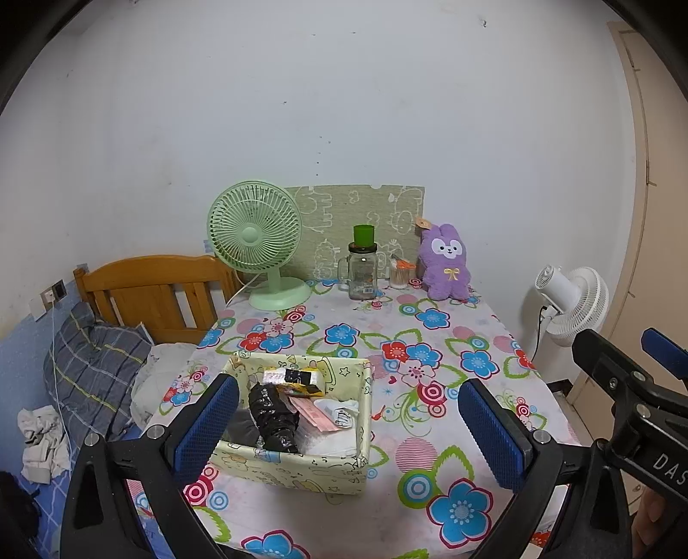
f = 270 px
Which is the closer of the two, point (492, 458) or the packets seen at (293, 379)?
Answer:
point (492, 458)
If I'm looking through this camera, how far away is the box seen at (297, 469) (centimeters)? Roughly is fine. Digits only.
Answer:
22
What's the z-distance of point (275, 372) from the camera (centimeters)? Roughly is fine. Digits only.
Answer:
32
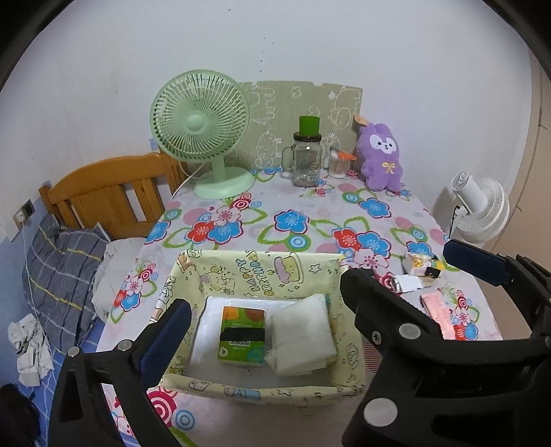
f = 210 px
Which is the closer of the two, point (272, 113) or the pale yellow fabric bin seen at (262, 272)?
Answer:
pale yellow fabric bin seen at (262, 272)
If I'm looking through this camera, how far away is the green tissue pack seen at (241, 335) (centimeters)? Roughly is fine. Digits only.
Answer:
23
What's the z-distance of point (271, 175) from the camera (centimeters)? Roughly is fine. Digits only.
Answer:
62
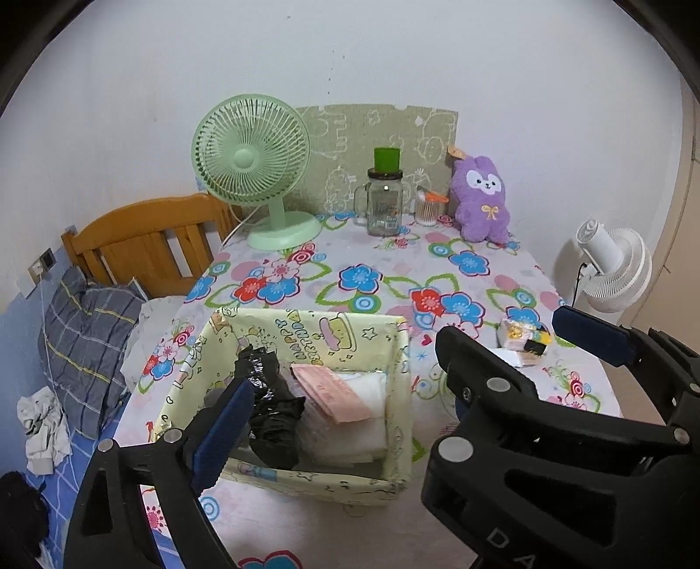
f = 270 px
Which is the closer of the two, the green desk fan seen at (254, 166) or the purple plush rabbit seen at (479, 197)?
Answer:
green desk fan
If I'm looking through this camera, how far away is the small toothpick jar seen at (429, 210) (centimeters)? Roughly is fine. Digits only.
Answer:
58
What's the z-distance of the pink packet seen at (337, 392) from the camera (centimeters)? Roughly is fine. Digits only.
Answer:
23
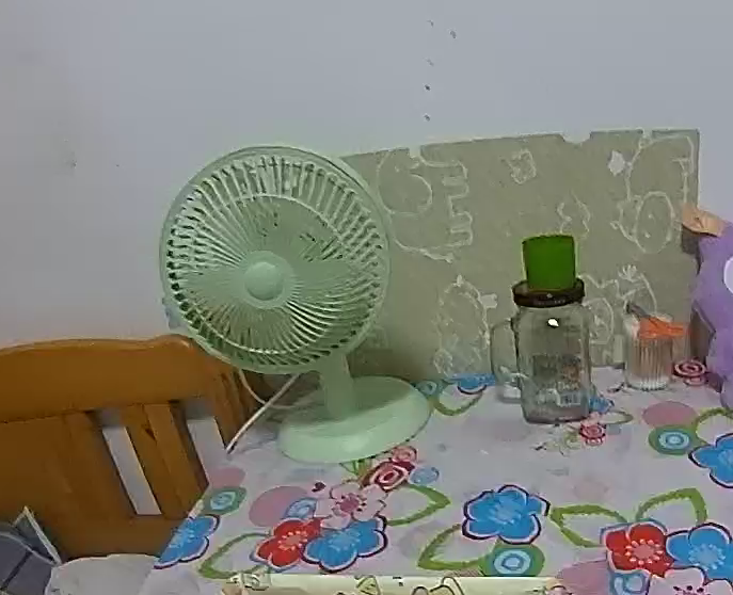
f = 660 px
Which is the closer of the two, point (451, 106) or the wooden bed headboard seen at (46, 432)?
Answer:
point (451, 106)
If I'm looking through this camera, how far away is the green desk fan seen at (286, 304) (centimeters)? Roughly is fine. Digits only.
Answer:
58
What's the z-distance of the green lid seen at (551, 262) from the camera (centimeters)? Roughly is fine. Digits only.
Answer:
62
